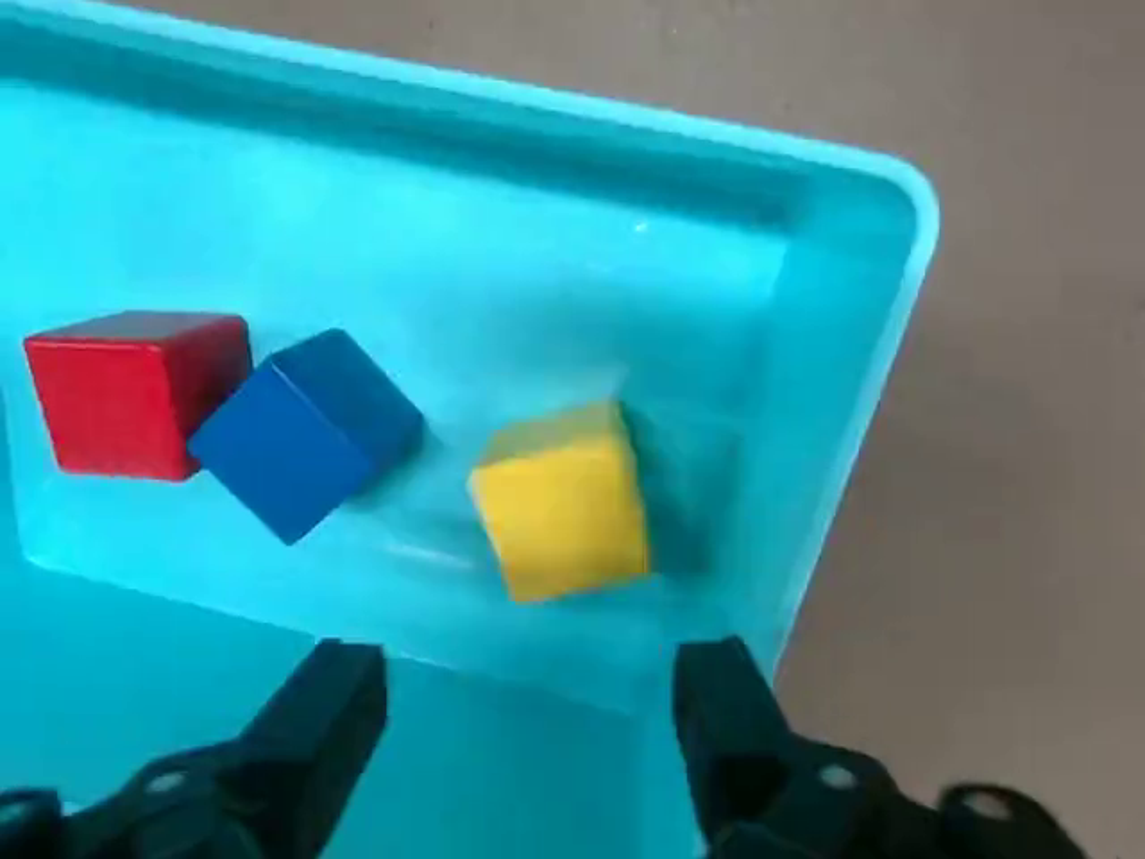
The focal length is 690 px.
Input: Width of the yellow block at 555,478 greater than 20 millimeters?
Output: yes
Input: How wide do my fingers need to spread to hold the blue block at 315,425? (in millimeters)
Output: around 67 millimeters
